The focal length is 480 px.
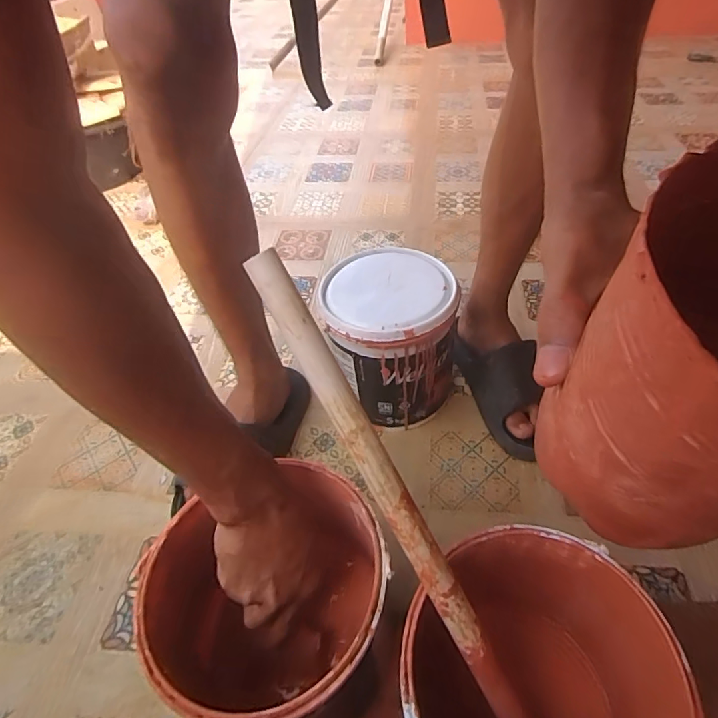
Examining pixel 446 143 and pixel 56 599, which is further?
pixel 446 143

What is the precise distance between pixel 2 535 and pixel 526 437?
2.129ft

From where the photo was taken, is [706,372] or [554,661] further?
[554,661]

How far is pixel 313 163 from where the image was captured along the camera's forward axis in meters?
1.264

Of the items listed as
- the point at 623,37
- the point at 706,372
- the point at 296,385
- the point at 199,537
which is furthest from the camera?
the point at 296,385

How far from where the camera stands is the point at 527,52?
1.246 feet

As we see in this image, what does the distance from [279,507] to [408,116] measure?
1438 mm

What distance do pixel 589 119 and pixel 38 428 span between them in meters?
0.794

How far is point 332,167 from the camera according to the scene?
123.3 cm

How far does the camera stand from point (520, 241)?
21.68 inches

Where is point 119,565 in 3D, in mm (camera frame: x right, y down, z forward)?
(-267, 229, 592)

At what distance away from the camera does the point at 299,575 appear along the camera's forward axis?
39.7 centimetres

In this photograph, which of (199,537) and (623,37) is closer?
(623,37)

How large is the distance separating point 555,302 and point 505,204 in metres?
0.377

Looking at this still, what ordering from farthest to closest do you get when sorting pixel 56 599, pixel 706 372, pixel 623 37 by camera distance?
pixel 56 599, pixel 623 37, pixel 706 372

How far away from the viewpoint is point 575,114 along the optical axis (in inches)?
9.52

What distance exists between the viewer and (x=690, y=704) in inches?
11.60

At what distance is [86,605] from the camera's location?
56.8 cm

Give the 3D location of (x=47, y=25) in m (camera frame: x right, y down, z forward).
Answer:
(-0.119, -0.129, 0.181)

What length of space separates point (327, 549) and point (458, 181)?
963 millimetres

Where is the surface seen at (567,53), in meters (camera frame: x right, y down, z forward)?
(0.124, -0.181, 0.255)

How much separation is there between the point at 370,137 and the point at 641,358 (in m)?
1.396

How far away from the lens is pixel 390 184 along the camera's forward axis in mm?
1158
